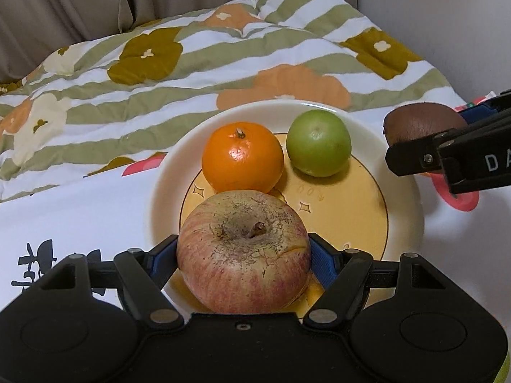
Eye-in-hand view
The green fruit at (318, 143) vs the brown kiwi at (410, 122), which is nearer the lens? The brown kiwi
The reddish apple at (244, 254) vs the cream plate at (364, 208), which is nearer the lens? The reddish apple
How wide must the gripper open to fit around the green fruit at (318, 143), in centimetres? 5.1 centimetres
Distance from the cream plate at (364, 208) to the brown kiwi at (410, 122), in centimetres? 8.4 centimetres
